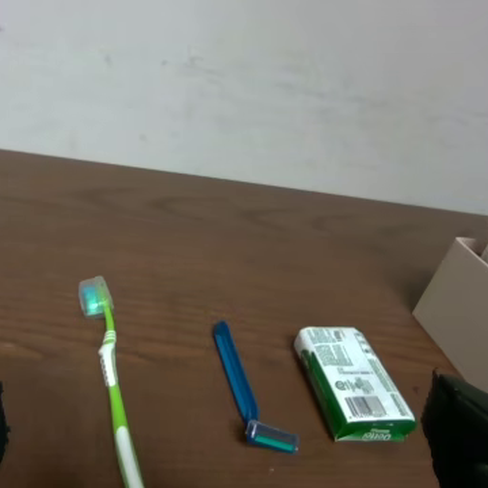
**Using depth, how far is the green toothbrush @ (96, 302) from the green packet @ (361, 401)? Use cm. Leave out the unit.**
20.5

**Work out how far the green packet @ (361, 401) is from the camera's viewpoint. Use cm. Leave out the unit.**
29.2

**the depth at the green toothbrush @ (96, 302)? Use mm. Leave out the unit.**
345

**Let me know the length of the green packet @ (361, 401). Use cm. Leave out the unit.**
8.5

